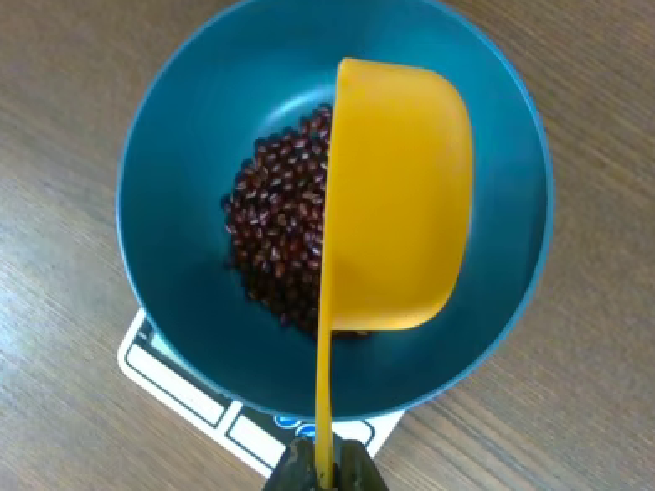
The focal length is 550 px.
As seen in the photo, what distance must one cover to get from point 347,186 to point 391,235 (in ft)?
0.044

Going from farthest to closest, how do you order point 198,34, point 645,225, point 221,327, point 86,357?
point 86,357
point 645,225
point 221,327
point 198,34

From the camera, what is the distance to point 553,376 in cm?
28.7

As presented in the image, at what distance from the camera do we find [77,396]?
33.6 centimetres

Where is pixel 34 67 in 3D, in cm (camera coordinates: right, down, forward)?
(-18.6, -11.3, 34.9)

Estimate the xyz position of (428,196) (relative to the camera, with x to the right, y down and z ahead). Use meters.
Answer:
(0.021, -0.010, 0.114)

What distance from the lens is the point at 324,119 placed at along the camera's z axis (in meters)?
0.271

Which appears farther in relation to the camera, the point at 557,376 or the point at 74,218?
the point at 74,218

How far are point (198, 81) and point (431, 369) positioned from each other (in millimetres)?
155

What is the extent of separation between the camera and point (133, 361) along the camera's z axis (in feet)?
1.025

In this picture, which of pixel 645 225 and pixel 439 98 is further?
pixel 645 225

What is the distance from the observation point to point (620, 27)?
0.947ft

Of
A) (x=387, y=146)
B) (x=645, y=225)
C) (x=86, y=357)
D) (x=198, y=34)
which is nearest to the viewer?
(x=387, y=146)

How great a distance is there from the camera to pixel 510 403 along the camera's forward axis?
0.291 metres

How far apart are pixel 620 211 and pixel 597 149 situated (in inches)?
1.38

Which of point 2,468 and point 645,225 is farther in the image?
point 2,468

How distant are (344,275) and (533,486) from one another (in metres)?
0.241

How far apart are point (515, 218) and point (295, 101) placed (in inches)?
4.84

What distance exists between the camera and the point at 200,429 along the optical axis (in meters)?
0.305

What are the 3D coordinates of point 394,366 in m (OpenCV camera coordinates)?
(0.030, 0.054, 0.240)

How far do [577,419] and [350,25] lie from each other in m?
0.229

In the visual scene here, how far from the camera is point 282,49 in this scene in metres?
0.245

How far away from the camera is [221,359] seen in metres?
0.227
